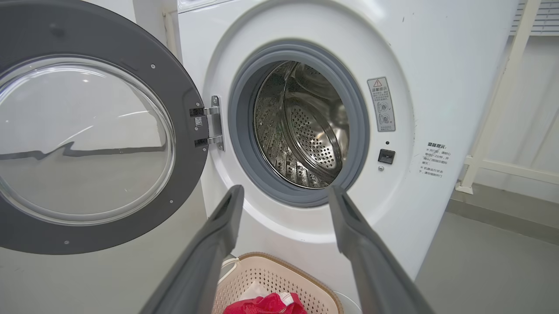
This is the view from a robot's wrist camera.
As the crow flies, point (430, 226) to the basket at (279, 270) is 15.3 inches.
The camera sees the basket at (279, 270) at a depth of 22.8 inches.
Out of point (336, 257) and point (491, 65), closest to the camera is point (491, 65).
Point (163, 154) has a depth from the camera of 19.1 inches.
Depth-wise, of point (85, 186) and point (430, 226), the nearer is point (430, 226).
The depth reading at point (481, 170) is 43.5 inches.
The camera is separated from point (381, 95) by 12.9 inches.
